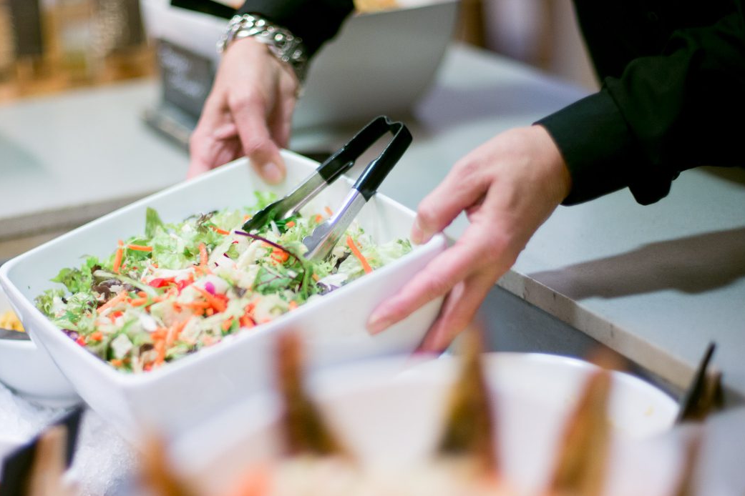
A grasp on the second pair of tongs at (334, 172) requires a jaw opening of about 49 mm.
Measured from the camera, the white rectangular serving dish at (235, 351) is 820 mm away.
